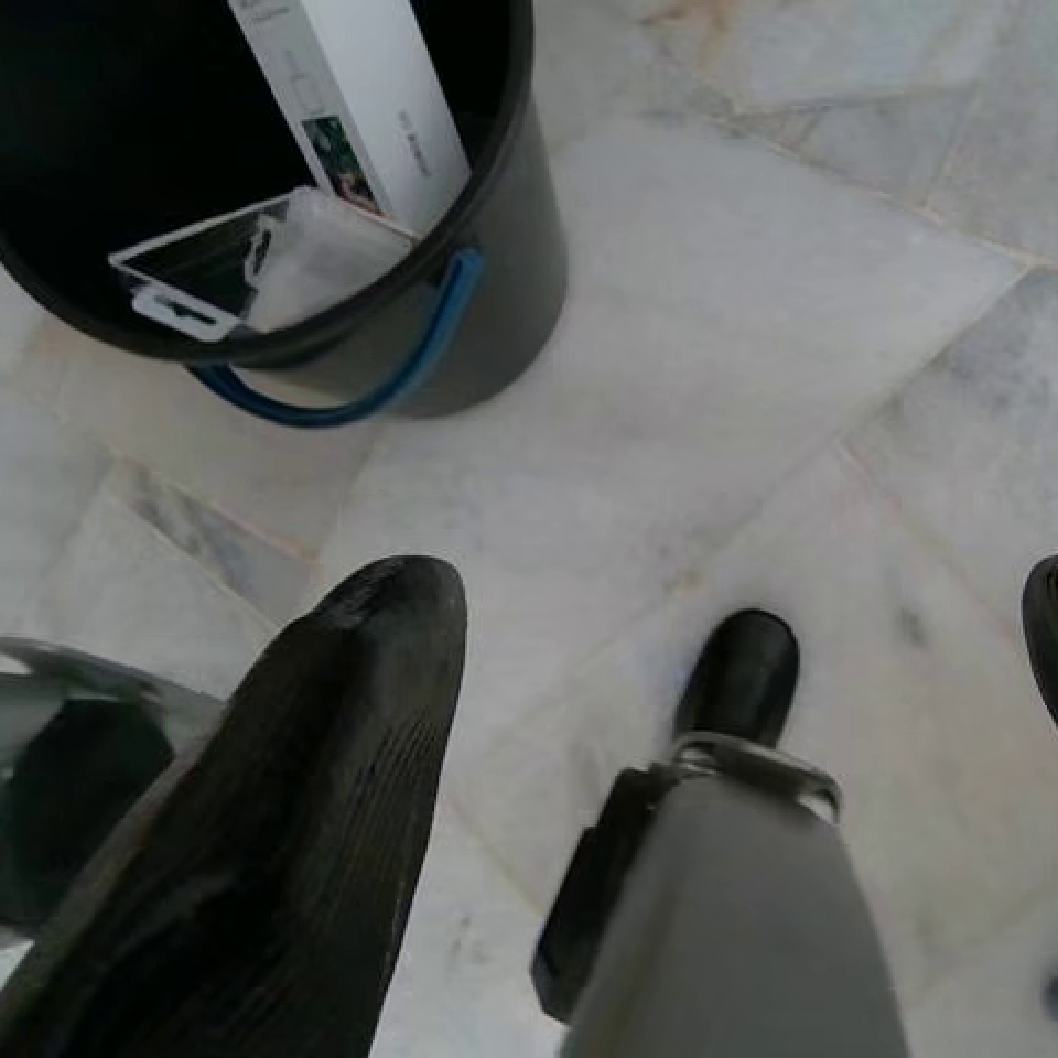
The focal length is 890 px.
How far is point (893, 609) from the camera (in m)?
0.622
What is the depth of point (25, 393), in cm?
70.7
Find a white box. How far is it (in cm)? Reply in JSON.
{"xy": [347, 65], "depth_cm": 44.4}
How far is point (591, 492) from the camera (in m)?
0.654
